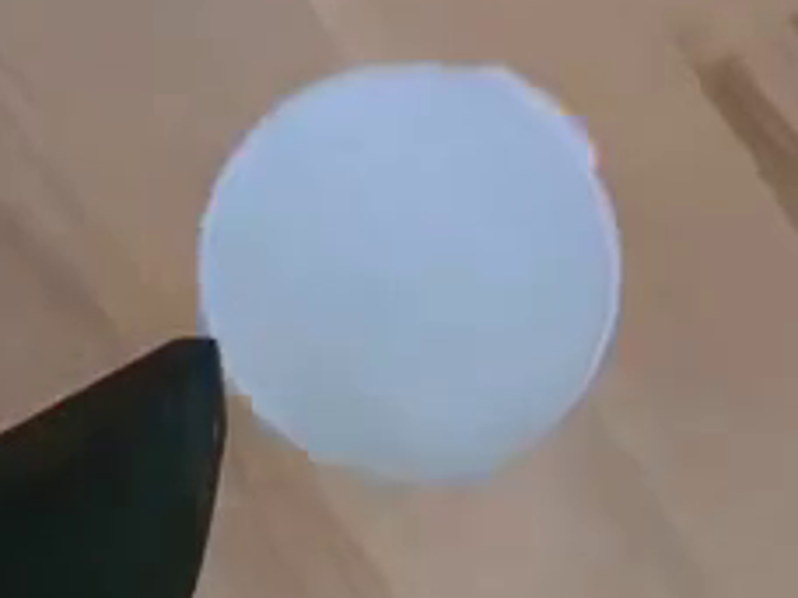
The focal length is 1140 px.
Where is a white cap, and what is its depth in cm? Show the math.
Position in the image: (404, 271)
Endpoints: (201, 274), (621, 274)
Apparent size = 621 - 201 = 420 px
True size ≈ 4.4 cm
Distance from the camera = focal length · true size / apparent size = 1140 · 4.4 / 420 = 11.9 cm
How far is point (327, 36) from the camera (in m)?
0.184
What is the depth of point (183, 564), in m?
0.095
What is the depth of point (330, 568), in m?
0.192
